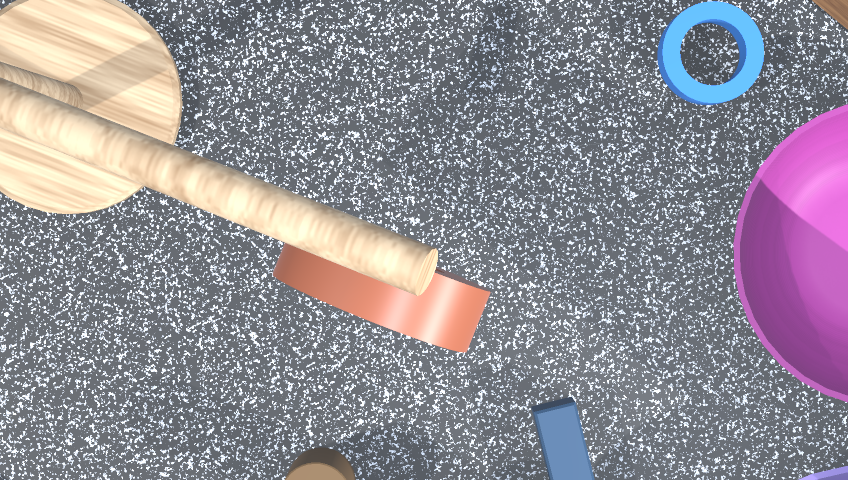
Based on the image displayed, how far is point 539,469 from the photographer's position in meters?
0.88

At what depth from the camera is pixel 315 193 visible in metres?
0.88

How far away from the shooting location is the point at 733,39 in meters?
0.88

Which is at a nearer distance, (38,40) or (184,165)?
(184,165)

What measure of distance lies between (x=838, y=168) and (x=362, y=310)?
1.451ft

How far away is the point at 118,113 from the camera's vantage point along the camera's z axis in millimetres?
863

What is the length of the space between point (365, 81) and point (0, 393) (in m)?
0.24

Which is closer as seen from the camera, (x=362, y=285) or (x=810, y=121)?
(x=362, y=285)

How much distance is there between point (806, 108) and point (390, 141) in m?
0.20

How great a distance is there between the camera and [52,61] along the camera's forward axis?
862mm

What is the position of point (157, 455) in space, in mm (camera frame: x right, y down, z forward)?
(-132, 107, 881)

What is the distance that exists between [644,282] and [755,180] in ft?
0.26

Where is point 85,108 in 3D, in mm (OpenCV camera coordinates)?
(-164, -64, 863)

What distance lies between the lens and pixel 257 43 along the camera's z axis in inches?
34.49

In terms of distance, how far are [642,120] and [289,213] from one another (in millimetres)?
429

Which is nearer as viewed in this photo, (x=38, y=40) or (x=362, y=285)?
(x=362, y=285)

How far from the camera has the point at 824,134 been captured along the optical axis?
854 mm

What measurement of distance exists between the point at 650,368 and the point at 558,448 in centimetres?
6.5

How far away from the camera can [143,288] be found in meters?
0.88

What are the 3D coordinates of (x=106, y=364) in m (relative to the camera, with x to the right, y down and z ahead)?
(-0.157, 0.062, 0.880)

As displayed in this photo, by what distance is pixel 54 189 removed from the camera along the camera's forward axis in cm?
86.4
